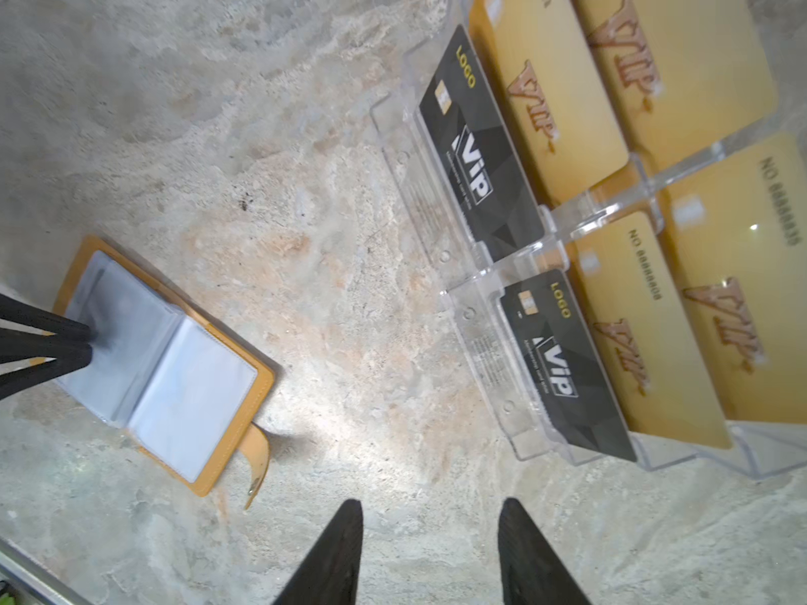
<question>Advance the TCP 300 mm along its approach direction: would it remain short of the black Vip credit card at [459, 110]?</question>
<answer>no</answer>
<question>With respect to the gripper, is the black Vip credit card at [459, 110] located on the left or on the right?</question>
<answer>right</answer>
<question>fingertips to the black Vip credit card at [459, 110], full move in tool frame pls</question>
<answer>right 14 mm / up 99 mm / forward 125 mm</answer>
